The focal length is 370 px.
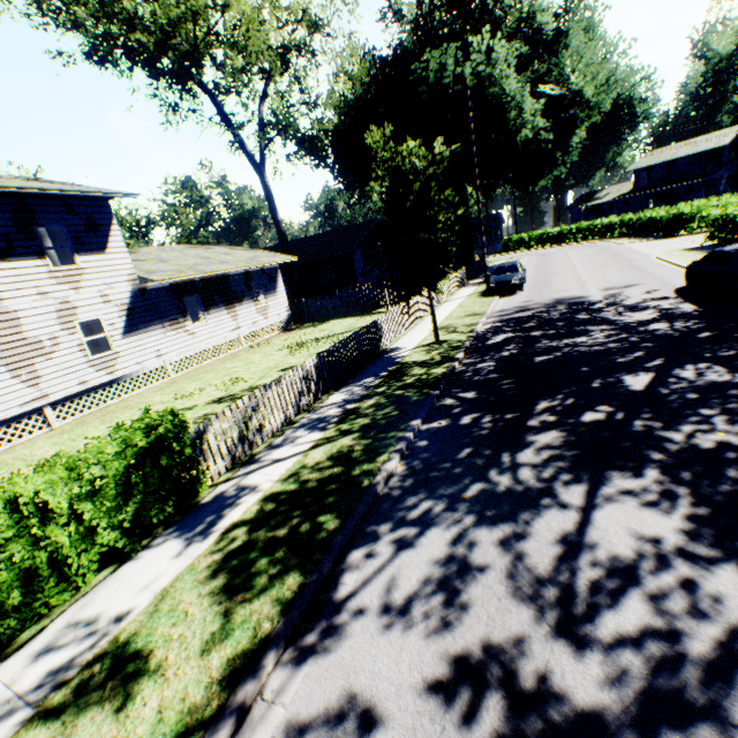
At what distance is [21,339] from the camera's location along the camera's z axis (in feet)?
42.1

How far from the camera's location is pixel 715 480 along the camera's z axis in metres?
4.96

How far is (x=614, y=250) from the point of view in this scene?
31.8 metres

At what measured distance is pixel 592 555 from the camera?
4.26 metres

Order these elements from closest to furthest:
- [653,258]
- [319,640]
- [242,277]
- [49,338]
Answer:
1. [319,640]
2. [49,338]
3. [242,277]
4. [653,258]

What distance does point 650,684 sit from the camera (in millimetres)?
3021

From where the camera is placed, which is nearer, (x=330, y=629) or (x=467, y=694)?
(x=467, y=694)

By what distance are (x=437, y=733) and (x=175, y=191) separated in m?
69.8

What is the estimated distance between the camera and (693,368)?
813 cm

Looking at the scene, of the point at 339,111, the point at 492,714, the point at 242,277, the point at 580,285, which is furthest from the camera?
the point at 339,111

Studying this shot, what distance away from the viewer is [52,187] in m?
13.4

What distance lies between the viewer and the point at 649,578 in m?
3.87

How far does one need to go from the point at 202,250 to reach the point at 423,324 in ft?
50.2

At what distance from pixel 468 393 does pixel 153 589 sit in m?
7.33

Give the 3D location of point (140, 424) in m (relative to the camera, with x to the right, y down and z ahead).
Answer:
(-4.21, 1.03, 6.79)

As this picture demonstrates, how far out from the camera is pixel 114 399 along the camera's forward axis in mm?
15516

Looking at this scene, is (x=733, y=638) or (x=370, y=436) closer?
(x=733, y=638)

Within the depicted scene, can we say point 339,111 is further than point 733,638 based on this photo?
Yes

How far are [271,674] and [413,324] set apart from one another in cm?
1641

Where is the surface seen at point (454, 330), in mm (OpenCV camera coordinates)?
(3610, -1623, 15508)

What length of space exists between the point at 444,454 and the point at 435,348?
7.01m

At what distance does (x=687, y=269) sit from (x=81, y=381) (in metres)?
24.3

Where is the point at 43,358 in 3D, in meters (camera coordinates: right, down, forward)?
(-11.79, -0.40, 13.35)
